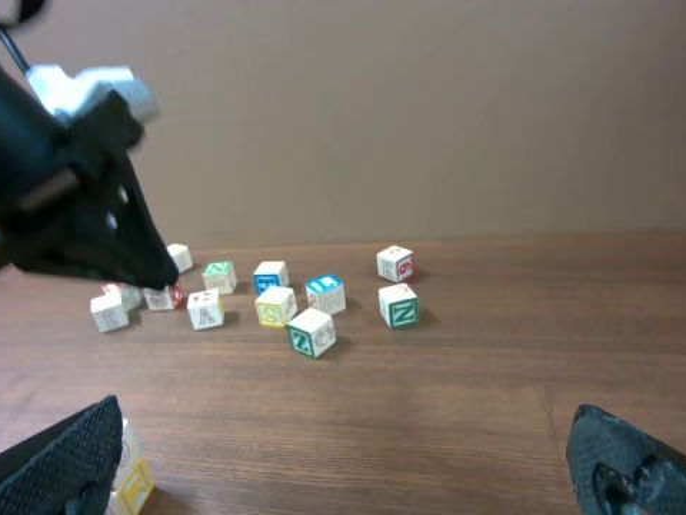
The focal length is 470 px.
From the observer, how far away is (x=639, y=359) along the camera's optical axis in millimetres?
369

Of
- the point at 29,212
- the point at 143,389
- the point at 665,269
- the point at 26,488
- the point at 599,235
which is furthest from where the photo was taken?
the point at 599,235

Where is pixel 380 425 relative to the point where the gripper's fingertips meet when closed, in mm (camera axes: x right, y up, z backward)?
(27, -88, -244)

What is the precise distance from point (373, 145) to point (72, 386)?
1.389 feet

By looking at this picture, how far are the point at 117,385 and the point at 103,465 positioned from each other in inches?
14.67

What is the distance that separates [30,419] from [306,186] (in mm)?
398

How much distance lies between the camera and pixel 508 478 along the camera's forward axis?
288mm

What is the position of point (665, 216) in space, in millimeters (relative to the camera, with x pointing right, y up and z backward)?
(401, 51, -570)

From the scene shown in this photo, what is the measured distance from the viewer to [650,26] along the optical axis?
0.49 meters

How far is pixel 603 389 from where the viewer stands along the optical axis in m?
0.34

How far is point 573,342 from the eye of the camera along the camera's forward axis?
0.40 metres

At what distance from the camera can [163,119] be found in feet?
2.03

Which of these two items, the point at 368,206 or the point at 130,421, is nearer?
the point at 130,421

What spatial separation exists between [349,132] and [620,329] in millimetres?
373

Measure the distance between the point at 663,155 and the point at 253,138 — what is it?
1.650 feet

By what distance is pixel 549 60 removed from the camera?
517 mm

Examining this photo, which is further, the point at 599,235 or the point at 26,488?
the point at 599,235

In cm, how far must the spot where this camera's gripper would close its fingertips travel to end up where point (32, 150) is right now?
18.3

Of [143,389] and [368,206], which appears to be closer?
[143,389]

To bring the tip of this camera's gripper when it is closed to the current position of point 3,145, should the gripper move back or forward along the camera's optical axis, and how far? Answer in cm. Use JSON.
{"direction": "forward", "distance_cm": 9.3}

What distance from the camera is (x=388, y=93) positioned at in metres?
0.56

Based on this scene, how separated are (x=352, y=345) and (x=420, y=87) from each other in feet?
1.05

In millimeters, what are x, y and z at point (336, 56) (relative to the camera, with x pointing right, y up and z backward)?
(-7, 240, -551)

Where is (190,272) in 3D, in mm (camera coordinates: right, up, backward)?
(-204, -20, -623)

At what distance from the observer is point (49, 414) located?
1.287 ft

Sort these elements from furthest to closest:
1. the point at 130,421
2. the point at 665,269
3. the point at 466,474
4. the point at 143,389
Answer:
the point at 665,269 > the point at 143,389 > the point at 130,421 > the point at 466,474

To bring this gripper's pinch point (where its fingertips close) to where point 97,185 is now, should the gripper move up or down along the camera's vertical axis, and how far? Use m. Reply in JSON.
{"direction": "up", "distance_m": 0.069}
